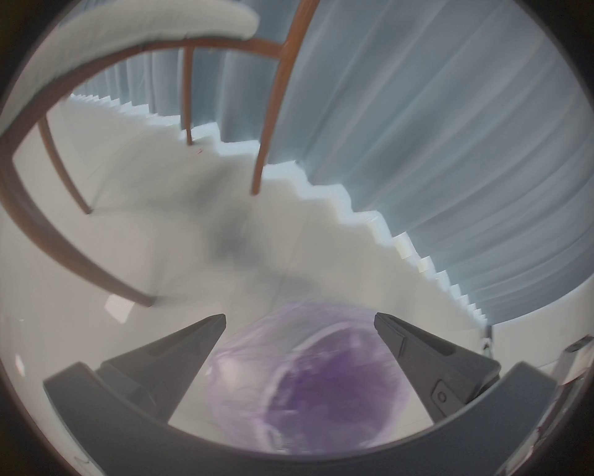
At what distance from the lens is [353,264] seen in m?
0.54

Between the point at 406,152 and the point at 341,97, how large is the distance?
22.8 centimetres

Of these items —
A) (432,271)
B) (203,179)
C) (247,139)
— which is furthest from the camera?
(432,271)

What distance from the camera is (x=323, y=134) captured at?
0.41 meters

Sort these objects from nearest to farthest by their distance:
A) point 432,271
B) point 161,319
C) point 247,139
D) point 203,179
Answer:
point 161,319
point 203,179
point 247,139
point 432,271

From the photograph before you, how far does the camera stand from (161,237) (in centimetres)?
33.7

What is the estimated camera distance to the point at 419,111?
28.4cm

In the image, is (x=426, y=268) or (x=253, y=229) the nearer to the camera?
(x=253, y=229)

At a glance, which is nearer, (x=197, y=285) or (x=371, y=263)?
(x=197, y=285)

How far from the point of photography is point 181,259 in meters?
0.34

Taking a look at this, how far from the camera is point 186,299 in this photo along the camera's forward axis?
1.021 ft

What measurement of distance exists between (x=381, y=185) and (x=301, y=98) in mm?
342

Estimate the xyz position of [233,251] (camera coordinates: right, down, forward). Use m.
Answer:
(-0.166, 0.033, 0.402)

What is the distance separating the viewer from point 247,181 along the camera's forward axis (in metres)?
0.51

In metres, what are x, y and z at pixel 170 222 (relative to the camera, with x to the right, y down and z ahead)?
(-0.342, -0.045, 0.361)

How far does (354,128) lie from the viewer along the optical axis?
35.7 cm

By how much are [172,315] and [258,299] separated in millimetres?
209

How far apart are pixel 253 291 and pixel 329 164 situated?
1.433ft

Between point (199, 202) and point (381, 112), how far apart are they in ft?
1.83

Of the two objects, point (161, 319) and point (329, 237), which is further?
point (329, 237)

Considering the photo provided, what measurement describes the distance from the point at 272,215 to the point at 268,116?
0.926ft

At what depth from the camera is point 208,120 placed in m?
0.49

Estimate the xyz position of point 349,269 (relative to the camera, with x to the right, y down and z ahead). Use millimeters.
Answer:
(178, 105, 525)
